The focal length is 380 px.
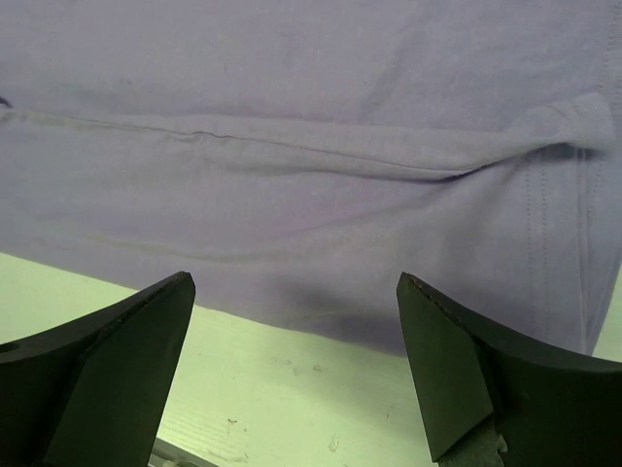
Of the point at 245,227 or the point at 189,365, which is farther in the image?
the point at 189,365

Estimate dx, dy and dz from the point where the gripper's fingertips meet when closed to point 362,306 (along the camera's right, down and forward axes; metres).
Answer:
(0.036, 0.023, 0.075)

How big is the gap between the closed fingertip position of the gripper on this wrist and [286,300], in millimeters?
97

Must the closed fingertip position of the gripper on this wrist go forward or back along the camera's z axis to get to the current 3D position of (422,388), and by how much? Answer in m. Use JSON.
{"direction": "back", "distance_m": 0.031}

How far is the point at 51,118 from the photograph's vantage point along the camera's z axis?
29.4 centimetres

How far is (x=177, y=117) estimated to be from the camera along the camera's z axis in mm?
250

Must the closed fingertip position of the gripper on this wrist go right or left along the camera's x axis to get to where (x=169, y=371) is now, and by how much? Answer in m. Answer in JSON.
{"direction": "left", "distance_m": 0.041}

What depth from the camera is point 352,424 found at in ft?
0.790

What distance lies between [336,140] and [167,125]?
4.70 inches

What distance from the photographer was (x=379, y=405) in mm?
231

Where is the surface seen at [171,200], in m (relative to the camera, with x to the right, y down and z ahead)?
(-0.097, -0.027, 0.263)

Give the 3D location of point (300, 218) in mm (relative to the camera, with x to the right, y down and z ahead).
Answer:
(-6, -13, 229)

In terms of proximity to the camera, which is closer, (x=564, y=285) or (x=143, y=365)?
(x=143, y=365)

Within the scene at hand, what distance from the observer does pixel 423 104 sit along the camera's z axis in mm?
194

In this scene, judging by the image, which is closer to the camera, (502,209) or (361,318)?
(502,209)

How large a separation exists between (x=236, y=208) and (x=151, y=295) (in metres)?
0.137

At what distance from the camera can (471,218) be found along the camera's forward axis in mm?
194

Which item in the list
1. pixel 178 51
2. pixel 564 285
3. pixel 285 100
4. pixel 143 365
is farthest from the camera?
pixel 178 51

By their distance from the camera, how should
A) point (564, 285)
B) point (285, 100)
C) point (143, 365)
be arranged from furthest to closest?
point (285, 100) > point (564, 285) > point (143, 365)

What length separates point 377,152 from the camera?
206 mm

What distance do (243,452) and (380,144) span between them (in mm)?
238

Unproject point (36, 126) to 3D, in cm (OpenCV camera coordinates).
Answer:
(-22.1, -9.0, 30.2)

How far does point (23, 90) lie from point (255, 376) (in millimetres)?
289

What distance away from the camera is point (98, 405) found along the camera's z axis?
0.083m

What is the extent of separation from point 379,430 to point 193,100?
0.783 feet

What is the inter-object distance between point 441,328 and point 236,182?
0.568ft

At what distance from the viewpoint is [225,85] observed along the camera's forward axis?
0.233m
